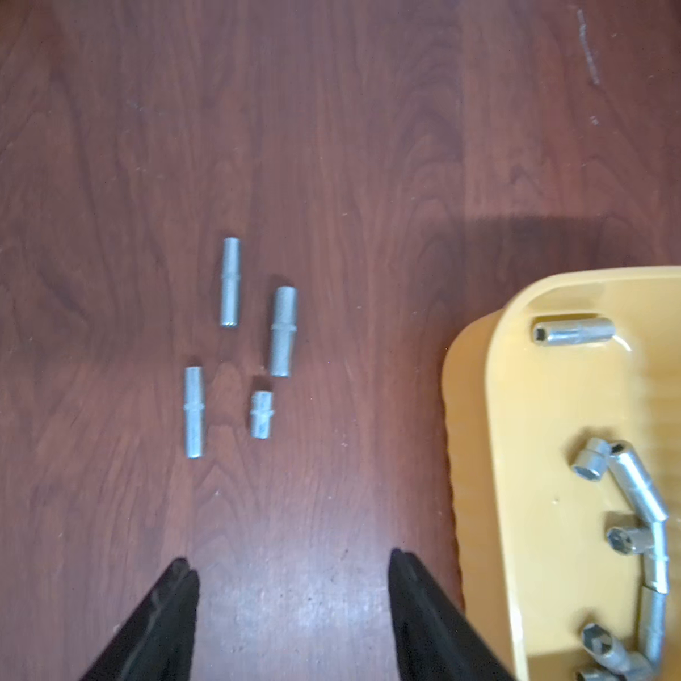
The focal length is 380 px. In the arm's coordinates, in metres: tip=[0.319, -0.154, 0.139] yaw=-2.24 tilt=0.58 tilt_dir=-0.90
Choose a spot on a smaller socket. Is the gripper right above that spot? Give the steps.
Smaller socket: at (262, 412)
Going straight down, the gripper lands at: (267, 458)
Error right in the picture ~ -0.003 m
Error up in the picture ~ 0.025 m
Picture right, in the arm's axes = (cos(yaw), sin(yaw)) = (cos(-2.24), sin(-2.24)) = (-0.620, -0.784)
Picture up, in the arm's axes = (-sin(yaw), cos(yaw)) = (0.784, -0.620)
Move = error right * picture right + error up * picture up = -0.003 * (-0.620, -0.784) + 0.025 * (0.784, -0.620) = (0.021, -0.013) m
Goal = tip + move = (0.319, -0.154) + (0.021, -0.013) = (0.340, -0.167) m
Distance to move = sqrt(0.021**2 + (-0.013)**2) = 0.025 m
Lined up (within 0.02 m)? 0.025 >= 0.02, so no
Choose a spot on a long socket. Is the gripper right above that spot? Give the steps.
Long socket: at (194, 374)
Going straight down, the gripper lands at: (267, 458)
Error right in the picture ~ -0.041 m
Error up in the picture ~ 0.045 m
Picture right, in the arm's axes = (cos(yaw), sin(yaw)) = (cos(-2.24), sin(-2.24)) = (-0.620, -0.784)
Picture up, in the arm's axes = (-sin(yaw), cos(yaw)) = (0.784, -0.620)
Move = error right * picture right + error up * picture up = -0.041 * (-0.620, -0.784) + 0.045 * (0.784, -0.620) = (0.061, 0.004) m
Goal = tip + move = (0.319, -0.154) + (0.061, 0.004) = (0.380, -0.150) m
Distance to move = sqrt(0.061**2 + 0.004**2) = 0.061 m
Lined up (within 0.02 m)? 0.061 >= 0.02, so no
